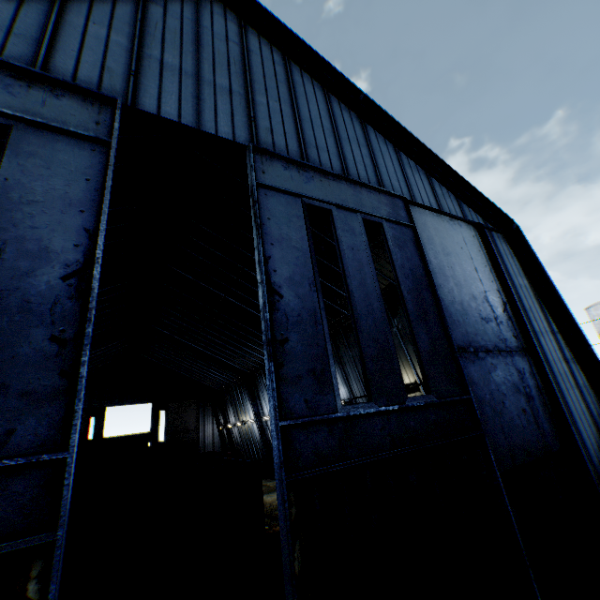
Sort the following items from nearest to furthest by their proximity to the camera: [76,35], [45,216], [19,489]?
[19,489] → [45,216] → [76,35]

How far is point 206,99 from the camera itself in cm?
646

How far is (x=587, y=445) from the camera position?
8.29m

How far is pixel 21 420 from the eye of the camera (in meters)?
3.06

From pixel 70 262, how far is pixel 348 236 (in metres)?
4.99

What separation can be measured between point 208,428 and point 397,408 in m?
47.7

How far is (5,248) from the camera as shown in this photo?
11.7 ft

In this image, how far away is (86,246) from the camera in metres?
4.01

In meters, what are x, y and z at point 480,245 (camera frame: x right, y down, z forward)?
(6.03, -1.83, 10.02)

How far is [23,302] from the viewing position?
3.45 meters

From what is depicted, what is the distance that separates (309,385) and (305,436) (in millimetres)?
738

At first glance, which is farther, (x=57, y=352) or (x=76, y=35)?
(x=76, y=35)

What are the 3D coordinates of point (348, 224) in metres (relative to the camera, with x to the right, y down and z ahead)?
(1.10, -1.72, 6.84)

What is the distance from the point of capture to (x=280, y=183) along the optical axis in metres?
6.30

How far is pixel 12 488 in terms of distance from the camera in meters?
2.85

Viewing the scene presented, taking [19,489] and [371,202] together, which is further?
[371,202]

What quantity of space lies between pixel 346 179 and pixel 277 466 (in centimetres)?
646

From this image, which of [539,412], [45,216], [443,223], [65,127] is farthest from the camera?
[443,223]

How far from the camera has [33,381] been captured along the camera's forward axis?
10.6 feet

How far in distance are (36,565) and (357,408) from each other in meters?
4.11

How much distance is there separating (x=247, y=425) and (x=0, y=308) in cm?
3796

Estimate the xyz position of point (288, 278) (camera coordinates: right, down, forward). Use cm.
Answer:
(-21, -38, 539)

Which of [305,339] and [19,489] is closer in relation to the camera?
[19,489]
